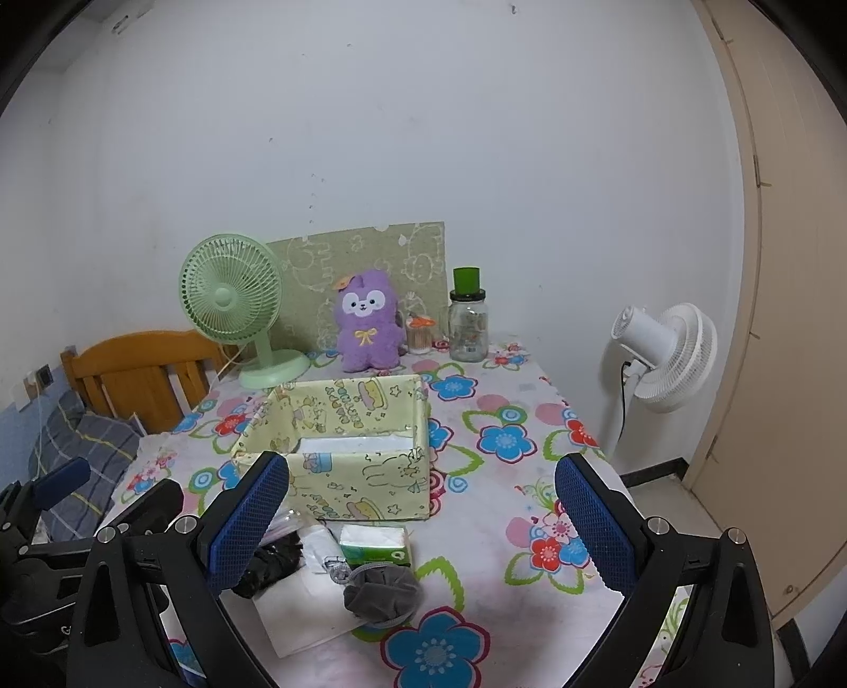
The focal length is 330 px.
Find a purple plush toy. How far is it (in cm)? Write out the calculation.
Location: (366, 307)
Endpoints: (337, 323), (395, 317)
Size in pixels = √((395 - 337)² + (323 - 317)²) = 58 px
True size ≈ 12.3 cm
Distance = focal length · true size / size in pixels = 330 · 12.3 / 58 = 70.0 cm
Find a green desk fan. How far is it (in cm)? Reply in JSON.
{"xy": [231, 278], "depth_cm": 48.9}
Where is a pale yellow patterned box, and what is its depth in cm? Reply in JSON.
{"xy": [384, 483], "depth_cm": 28.6}
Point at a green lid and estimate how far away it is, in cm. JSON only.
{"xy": [466, 278], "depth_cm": 60.1}
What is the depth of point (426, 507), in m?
0.303
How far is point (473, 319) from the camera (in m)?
0.626
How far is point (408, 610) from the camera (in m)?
0.195
